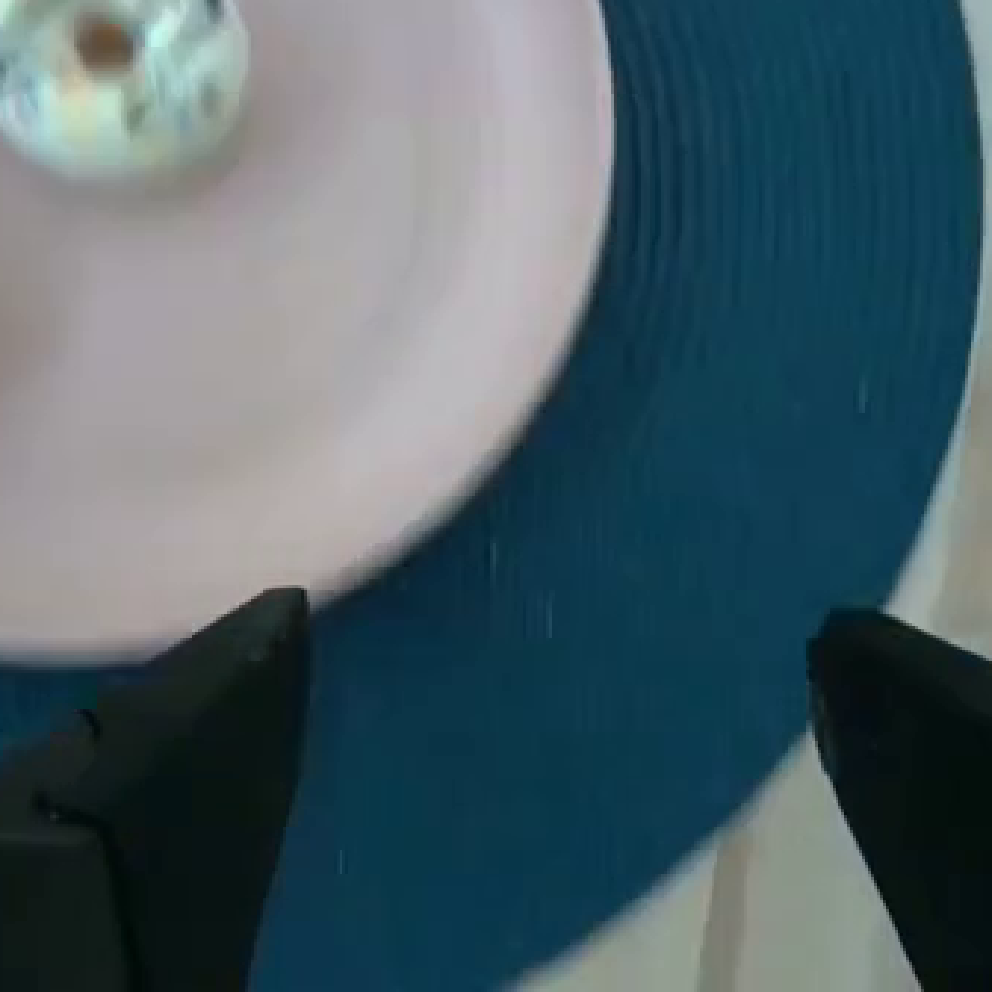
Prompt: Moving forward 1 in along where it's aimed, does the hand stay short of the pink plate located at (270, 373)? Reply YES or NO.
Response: YES

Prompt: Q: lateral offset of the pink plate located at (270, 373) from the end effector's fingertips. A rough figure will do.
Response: Maybe 5 cm to the left.

